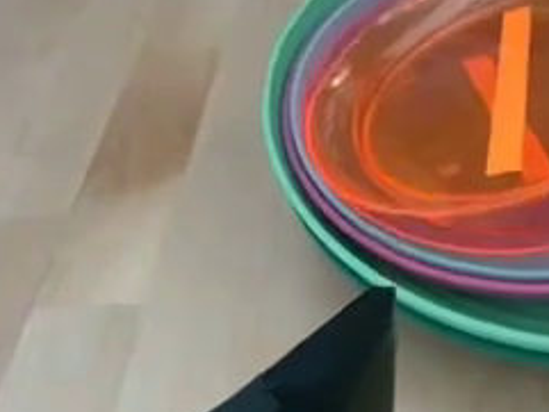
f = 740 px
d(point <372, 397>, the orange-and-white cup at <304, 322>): Not in the image
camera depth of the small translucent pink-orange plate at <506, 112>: 27.6 centimetres
